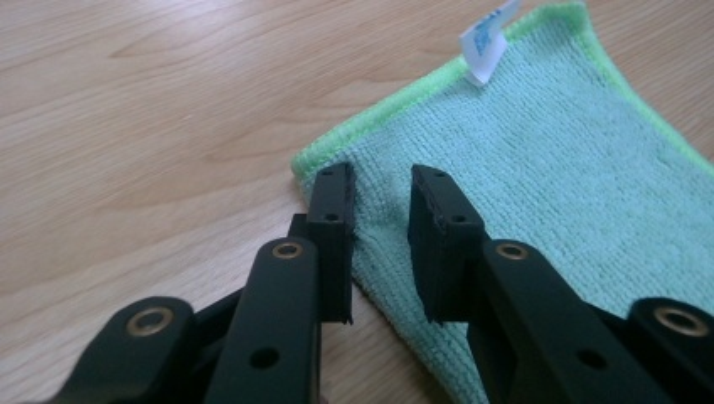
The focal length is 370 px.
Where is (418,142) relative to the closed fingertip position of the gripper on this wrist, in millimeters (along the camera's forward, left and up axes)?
(3, -9, 25)

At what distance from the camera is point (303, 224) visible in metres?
0.086

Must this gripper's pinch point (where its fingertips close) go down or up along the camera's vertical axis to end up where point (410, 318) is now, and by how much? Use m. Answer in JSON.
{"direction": "down", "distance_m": 0.023}

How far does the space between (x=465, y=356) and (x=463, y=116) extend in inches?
2.96

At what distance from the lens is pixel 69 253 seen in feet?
0.329

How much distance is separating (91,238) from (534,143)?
139 millimetres

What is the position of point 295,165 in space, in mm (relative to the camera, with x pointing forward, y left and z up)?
(115, 19, 11)

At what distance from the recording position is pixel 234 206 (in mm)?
111

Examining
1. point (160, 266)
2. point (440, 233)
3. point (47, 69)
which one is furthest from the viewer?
point (47, 69)

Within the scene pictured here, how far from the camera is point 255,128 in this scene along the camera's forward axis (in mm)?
123

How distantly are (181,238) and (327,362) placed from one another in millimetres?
55

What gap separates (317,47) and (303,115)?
3.2 cm

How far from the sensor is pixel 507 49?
0.138 metres

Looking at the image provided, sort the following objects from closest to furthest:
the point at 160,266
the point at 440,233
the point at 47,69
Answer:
the point at 440,233, the point at 160,266, the point at 47,69

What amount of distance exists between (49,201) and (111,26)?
0.071 metres

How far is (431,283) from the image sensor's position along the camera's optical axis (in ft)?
0.266

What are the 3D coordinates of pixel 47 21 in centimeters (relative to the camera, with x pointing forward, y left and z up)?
(13.1, 11.1, 6.5)

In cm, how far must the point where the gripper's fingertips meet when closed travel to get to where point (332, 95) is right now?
5.3

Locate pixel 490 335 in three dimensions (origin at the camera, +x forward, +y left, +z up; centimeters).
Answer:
(7.0, -2.6, -2.6)

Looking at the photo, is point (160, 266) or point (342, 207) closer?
point (342, 207)

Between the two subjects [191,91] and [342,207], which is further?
[191,91]

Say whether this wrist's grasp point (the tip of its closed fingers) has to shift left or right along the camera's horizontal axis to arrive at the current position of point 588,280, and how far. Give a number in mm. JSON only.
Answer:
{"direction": "right", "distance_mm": 54}

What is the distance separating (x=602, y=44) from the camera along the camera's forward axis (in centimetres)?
16.0

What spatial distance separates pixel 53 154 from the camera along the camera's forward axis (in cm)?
11.1

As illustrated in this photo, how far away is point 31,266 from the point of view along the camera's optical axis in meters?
0.098
